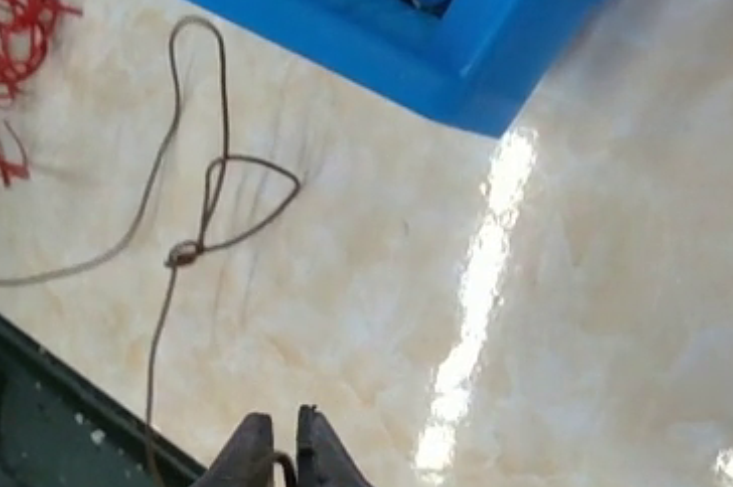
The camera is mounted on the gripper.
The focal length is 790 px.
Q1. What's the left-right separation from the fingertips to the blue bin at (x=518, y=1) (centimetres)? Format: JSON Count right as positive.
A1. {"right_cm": 5}

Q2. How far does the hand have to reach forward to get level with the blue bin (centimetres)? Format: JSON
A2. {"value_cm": 8}

